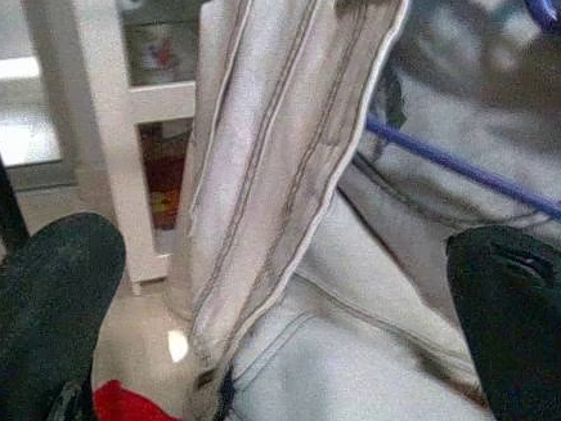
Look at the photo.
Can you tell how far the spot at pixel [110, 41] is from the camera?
About 75.7 centimeters
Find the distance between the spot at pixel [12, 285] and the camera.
About 6.9 centimeters
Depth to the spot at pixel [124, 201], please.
About 88.6 centimeters
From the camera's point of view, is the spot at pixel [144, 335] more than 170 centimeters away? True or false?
False
